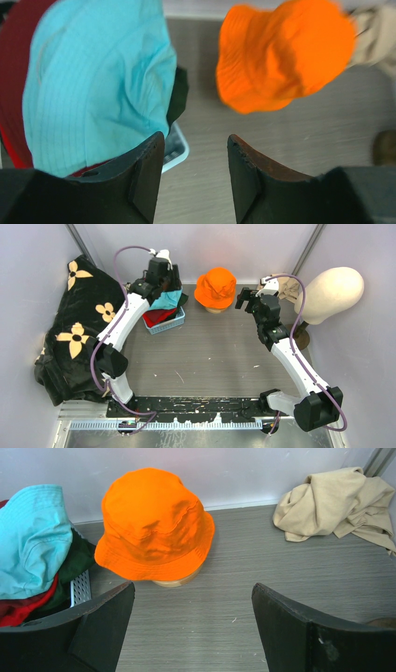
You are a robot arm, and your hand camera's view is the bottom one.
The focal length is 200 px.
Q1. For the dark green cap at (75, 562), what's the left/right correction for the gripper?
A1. left: 25.1 cm

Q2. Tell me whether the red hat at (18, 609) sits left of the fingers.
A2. yes

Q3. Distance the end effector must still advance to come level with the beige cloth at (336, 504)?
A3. about 27.6 cm

